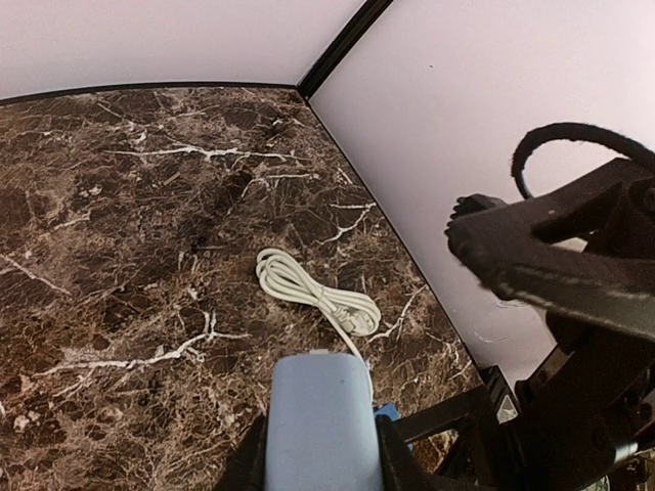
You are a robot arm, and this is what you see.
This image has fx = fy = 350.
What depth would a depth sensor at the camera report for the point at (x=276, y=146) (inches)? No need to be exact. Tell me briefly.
From the viewpoint of this photo, the point at (x=276, y=146) is 22 in away.

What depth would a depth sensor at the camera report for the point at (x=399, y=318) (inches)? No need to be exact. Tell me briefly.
From the viewpoint of this photo, the point at (x=399, y=318) is 21 in away.

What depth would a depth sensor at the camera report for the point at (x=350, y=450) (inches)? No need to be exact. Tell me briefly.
From the viewpoint of this photo, the point at (x=350, y=450) is 3 in away.

